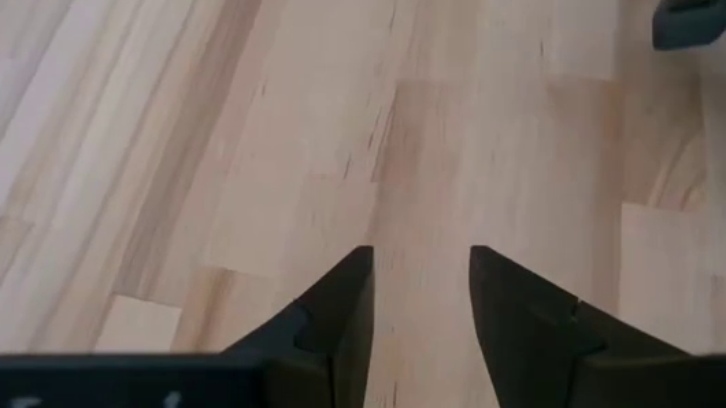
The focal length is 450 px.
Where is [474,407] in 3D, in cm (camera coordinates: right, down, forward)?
(5.6, 10.2, 22.1)

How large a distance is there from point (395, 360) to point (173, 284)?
0.434ft

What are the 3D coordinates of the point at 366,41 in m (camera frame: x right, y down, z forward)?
(0.003, -0.111, 0.299)

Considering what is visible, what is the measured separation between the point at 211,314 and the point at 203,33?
195 millimetres

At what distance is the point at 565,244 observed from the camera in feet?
0.79

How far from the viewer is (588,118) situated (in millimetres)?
264

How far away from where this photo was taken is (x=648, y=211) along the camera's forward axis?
243 mm

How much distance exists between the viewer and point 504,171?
0.26 meters

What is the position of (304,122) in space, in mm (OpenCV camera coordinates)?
(-37, -52, 284)

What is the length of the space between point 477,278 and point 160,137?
10.04 inches

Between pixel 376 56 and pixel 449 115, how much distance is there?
0.07 m

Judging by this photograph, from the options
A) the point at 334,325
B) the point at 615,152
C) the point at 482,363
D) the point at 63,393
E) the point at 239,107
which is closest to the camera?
the point at 63,393

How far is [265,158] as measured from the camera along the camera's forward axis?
0.912ft

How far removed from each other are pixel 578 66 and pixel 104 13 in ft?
1.11

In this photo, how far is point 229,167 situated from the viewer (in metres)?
0.28

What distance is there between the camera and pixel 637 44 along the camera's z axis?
27.8 centimetres

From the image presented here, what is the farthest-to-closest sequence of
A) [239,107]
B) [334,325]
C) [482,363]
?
1. [239,107]
2. [482,363]
3. [334,325]

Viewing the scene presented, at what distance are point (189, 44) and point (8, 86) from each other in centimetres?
12.9

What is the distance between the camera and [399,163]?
0.27 meters

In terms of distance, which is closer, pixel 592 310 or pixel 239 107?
pixel 592 310

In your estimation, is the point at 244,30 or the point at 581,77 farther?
the point at 244,30

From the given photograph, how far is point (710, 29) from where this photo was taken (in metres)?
0.22

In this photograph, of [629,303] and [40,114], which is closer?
[629,303]
